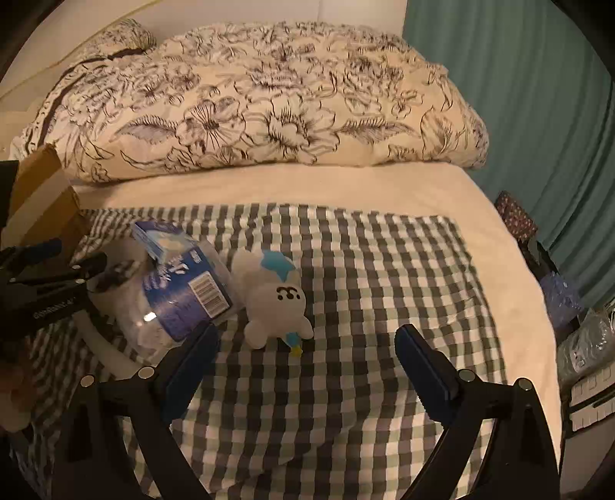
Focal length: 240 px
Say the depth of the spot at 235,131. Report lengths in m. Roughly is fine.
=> ~0.28 m
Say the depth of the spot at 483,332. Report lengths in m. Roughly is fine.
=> ~0.15 m
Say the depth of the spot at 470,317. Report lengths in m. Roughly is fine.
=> ~0.16 m
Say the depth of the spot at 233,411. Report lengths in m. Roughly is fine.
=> ~0.13 m
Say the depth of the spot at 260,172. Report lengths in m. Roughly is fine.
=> ~0.32 m
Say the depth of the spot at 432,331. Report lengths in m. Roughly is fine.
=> ~0.16 m
